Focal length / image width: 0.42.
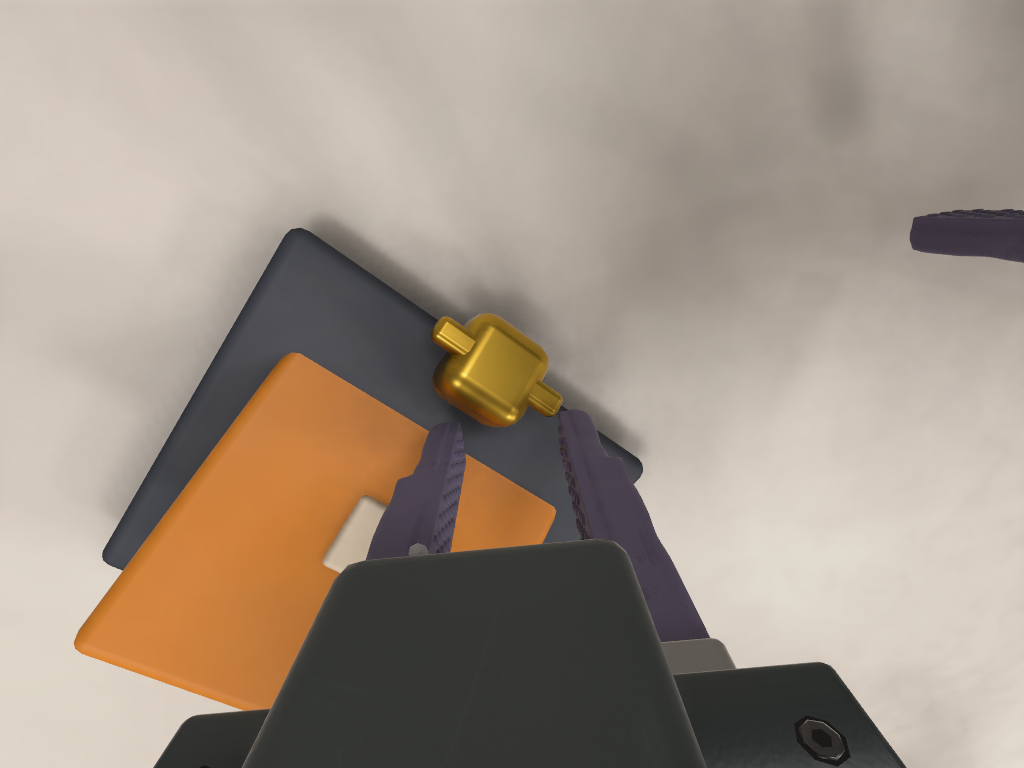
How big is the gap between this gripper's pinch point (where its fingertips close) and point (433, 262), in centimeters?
7.4

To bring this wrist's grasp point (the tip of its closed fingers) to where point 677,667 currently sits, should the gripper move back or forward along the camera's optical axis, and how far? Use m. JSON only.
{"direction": "back", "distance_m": 0.102}

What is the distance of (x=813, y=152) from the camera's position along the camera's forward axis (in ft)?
0.572

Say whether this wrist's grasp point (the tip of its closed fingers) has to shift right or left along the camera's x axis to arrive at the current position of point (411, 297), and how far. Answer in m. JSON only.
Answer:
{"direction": "left", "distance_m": 0.040}

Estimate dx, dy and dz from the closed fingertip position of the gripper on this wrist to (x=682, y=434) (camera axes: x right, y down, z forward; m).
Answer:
(0.081, 0.004, 0.048)

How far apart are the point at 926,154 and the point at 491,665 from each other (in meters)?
0.244

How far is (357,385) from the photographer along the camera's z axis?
17.2 centimetres

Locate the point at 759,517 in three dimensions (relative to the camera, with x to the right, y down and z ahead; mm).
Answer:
(129, 70, 238)

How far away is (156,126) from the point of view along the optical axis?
0.504 feet

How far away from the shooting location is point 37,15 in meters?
0.141

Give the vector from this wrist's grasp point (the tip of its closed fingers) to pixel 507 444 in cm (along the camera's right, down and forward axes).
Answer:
(-0.2, 0.5, 1.9)

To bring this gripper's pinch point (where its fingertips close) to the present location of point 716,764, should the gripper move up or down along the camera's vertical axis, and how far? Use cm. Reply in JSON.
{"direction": "down", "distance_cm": 1.9}

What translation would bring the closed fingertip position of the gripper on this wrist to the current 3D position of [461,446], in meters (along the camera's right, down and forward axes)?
(-0.017, 0.002, -0.010)

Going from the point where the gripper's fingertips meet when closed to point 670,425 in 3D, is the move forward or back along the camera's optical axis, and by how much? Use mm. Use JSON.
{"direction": "forward", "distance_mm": 46}

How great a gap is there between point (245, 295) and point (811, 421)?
256mm

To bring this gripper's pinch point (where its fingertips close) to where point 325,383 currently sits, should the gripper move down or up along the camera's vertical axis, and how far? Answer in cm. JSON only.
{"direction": "up", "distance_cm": 2.0}

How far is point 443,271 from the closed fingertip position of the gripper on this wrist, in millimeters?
70

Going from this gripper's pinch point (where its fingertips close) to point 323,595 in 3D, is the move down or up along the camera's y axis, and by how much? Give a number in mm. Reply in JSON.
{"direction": "down", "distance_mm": 56}

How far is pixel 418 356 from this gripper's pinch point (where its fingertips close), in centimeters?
4.6

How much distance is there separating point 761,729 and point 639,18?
0.193 m
